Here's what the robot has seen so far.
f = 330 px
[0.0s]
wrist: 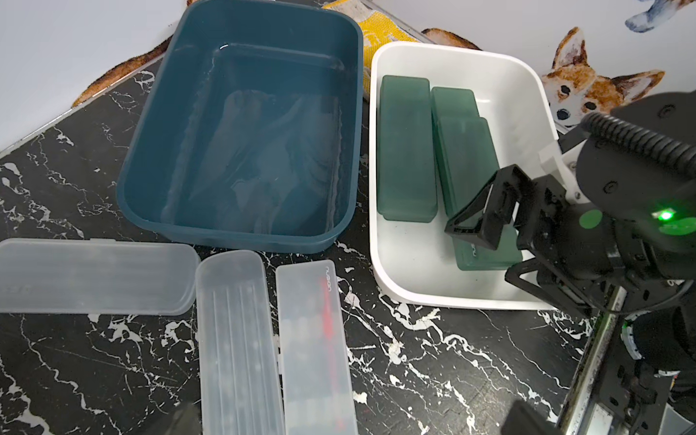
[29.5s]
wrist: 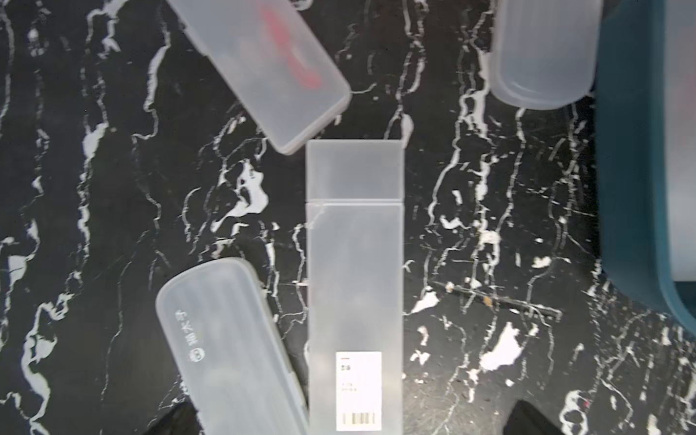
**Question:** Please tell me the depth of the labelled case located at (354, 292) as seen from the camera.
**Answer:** Approx. 236 mm

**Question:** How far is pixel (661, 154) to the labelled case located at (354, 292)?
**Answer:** Approx. 203 mm

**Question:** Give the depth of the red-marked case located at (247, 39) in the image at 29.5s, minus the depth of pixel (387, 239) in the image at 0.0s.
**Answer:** -179 mm

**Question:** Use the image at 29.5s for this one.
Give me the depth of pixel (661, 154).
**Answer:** Approx. 188 mm

